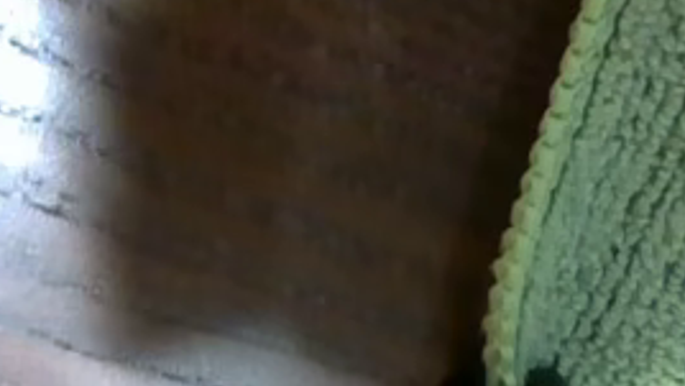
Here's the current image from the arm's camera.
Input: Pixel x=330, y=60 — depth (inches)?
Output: Depth: 3.0 in.
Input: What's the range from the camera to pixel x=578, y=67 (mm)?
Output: 78 mm, roughly.
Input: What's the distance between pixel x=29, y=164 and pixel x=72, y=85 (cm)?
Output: It's about 0.9 cm.
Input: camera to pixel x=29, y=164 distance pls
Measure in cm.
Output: Maybe 8.1 cm.
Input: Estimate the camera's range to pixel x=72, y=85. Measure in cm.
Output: Approximately 7.7 cm.
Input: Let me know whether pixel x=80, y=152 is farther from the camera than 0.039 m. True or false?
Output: true
